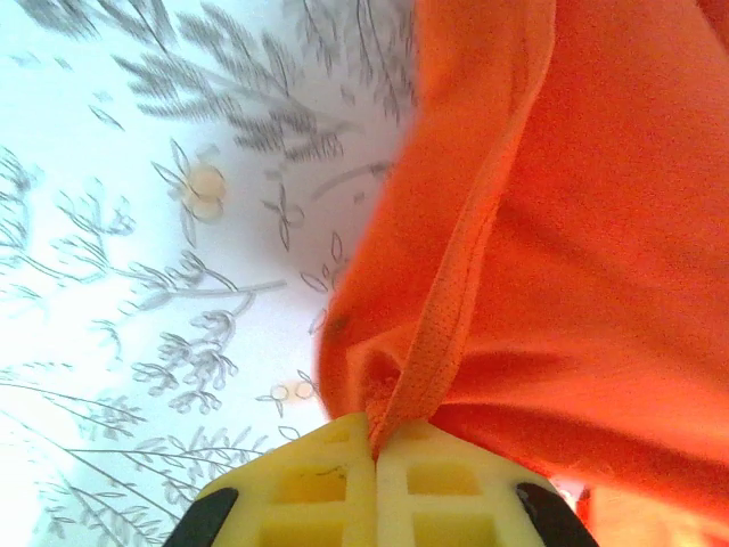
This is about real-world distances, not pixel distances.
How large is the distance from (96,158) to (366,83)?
0.289 ft

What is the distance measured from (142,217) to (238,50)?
6.0 centimetres

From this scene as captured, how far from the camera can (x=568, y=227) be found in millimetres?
162

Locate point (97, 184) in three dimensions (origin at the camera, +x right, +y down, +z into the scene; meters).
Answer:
(-0.082, -0.027, 0.134)

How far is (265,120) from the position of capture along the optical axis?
14.3 cm

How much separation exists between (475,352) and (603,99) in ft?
0.34

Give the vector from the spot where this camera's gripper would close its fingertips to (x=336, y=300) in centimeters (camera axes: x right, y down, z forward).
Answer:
(-1.3, -2.5, 6.3)

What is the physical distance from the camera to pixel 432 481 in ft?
0.24

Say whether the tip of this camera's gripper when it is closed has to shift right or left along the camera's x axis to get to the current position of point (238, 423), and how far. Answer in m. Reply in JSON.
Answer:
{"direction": "left", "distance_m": 0.048}

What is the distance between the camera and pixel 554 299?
16.0 cm

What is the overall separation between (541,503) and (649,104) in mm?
159

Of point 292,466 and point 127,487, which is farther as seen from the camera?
point 127,487

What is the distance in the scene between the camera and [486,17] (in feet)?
0.48

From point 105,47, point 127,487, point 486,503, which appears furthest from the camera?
point 127,487

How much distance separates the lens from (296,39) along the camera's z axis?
14.1cm

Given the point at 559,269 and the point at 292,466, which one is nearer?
the point at 292,466

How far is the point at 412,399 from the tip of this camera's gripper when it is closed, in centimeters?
1.4

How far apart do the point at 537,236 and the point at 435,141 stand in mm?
51

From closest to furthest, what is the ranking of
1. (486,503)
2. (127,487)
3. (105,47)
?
(486,503) → (105,47) → (127,487)

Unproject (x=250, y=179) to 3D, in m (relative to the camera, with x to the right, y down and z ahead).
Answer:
(-0.039, -0.031, 0.145)

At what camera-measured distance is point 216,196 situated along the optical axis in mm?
143

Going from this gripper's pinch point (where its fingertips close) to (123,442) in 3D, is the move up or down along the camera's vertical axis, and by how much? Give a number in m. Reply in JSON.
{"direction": "down", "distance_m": 0.023}

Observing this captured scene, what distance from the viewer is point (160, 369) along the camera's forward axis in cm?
14.8

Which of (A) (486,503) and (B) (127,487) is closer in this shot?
(A) (486,503)

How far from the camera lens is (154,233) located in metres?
0.14

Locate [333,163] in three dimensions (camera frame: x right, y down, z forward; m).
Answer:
(-0.012, -0.038, 0.151)
